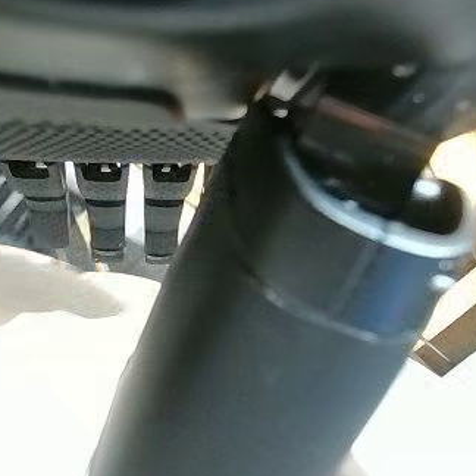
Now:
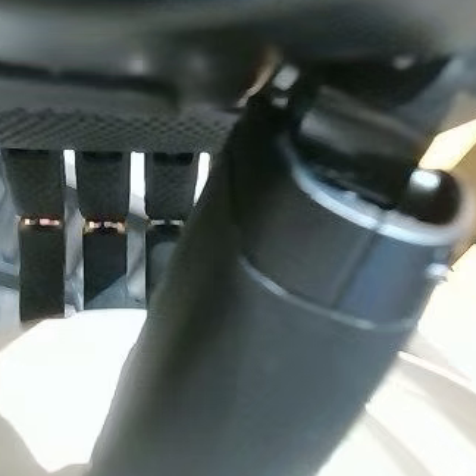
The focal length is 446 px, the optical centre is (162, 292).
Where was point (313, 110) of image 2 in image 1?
on the gripper
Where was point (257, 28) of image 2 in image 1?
on the gripper
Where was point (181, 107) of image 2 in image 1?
on the gripper
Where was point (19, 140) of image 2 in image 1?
on the gripper
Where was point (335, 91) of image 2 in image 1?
on the gripper
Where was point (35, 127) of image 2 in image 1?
on the gripper
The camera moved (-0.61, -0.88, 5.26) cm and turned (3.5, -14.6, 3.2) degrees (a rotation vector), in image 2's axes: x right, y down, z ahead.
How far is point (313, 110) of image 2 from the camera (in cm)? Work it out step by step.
In image 1: it moves with the camera, so can't triangulate
Depth by eye ≈ 5.3 cm
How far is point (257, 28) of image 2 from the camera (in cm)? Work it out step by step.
In image 1: it moves with the camera, so can't triangulate
Depth by eye ≈ 4.7 cm
